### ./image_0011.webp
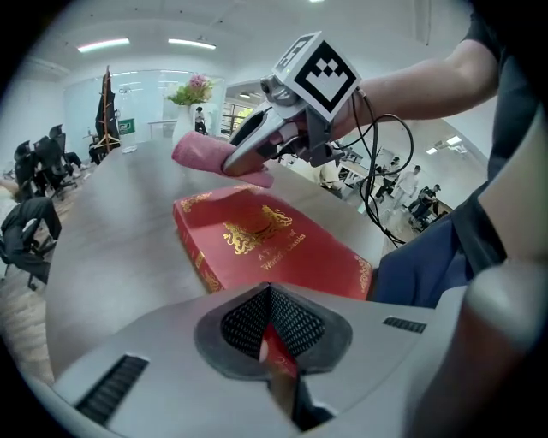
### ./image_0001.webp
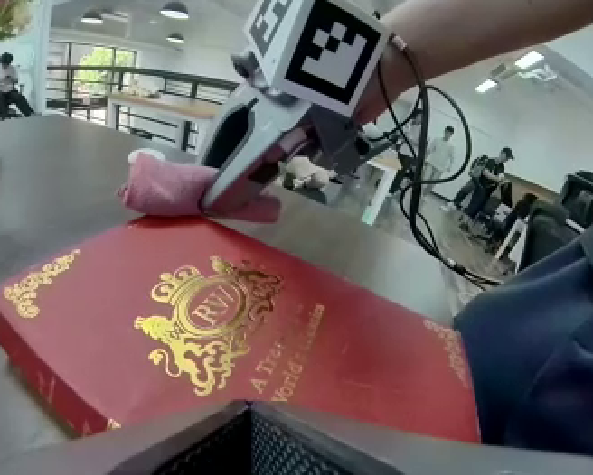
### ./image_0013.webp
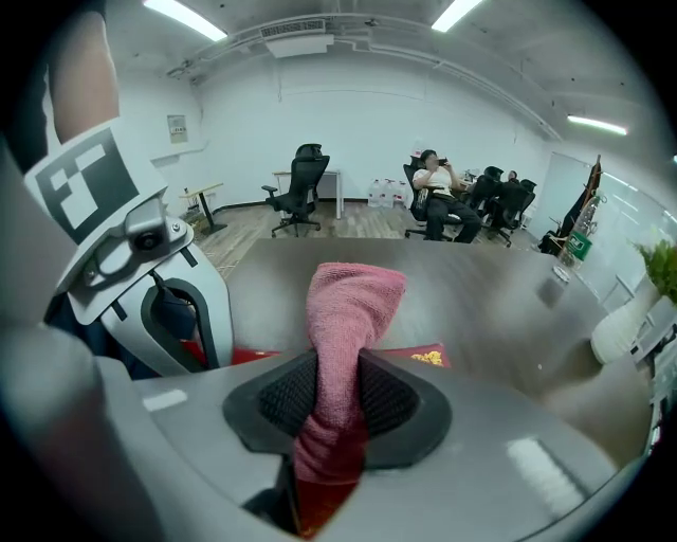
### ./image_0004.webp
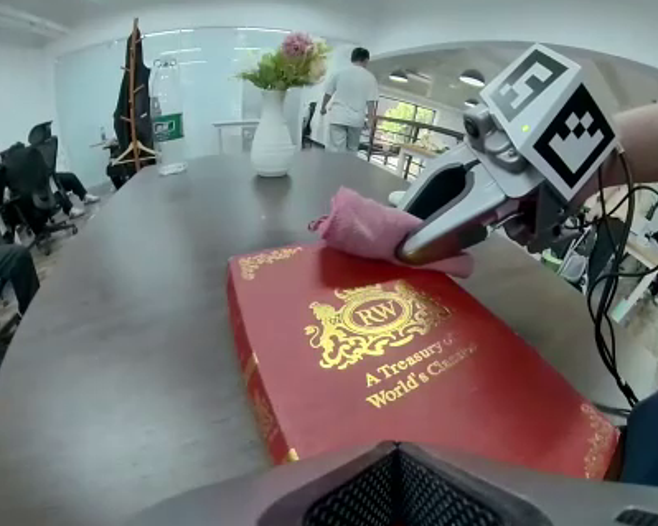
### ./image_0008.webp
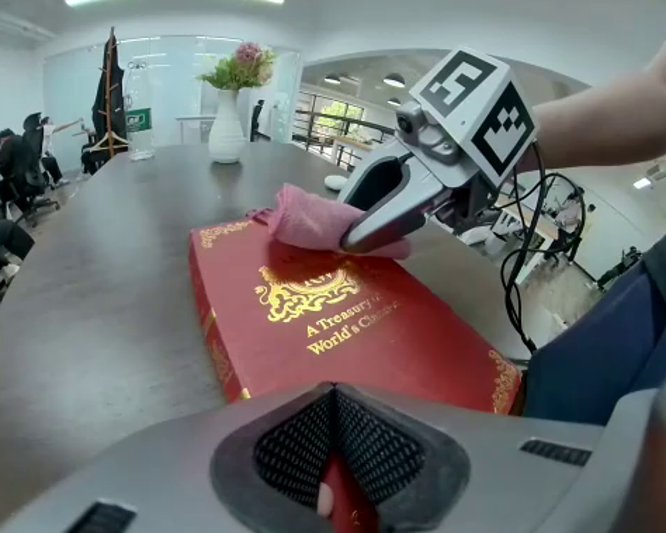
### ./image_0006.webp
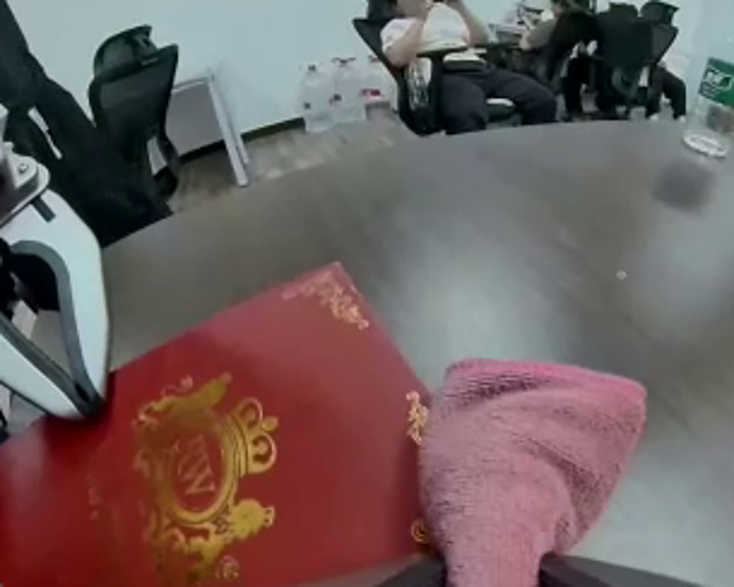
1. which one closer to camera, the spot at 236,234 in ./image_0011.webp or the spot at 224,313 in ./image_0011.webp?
the spot at 224,313 in ./image_0011.webp
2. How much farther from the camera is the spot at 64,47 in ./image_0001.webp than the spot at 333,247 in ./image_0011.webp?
3109 millimeters
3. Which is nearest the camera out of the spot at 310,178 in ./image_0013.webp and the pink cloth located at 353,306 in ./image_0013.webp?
the pink cloth located at 353,306 in ./image_0013.webp
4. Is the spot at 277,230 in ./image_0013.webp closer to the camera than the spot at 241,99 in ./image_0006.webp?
yes
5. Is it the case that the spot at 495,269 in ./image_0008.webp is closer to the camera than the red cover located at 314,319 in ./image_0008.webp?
no
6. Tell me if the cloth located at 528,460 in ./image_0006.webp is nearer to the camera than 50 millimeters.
no
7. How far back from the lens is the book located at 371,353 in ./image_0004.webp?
137 millimeters
